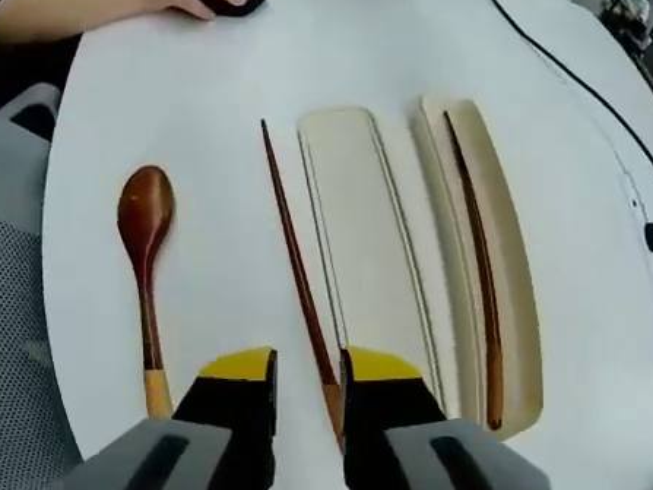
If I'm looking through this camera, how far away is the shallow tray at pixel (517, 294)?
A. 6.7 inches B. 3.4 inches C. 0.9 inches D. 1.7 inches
A
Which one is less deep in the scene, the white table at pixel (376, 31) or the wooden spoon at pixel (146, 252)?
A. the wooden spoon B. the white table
A
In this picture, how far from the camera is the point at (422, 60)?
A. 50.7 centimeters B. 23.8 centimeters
B
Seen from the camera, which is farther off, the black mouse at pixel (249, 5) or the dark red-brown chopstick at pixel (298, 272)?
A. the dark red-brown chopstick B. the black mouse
B
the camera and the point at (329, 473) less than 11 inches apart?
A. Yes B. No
A
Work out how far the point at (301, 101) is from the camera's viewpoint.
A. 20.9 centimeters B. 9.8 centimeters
A
